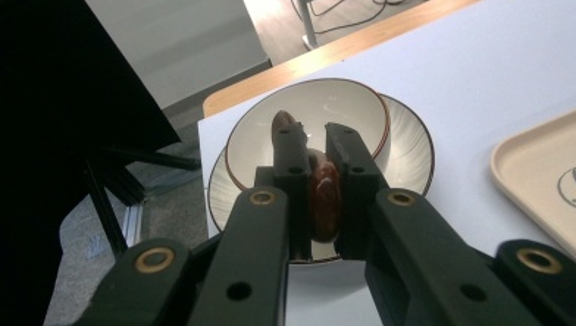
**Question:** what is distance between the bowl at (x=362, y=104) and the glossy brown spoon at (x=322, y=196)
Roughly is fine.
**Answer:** 6 inches

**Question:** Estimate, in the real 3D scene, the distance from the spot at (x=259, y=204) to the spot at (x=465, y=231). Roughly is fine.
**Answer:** 7 inches

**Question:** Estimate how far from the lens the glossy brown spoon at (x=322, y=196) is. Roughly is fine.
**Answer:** 4 inches

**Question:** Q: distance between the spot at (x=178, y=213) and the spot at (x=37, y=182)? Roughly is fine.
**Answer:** 18 inches

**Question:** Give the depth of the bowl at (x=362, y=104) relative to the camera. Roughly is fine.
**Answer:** 9 inches

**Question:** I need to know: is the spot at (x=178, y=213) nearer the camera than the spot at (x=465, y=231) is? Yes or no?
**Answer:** no

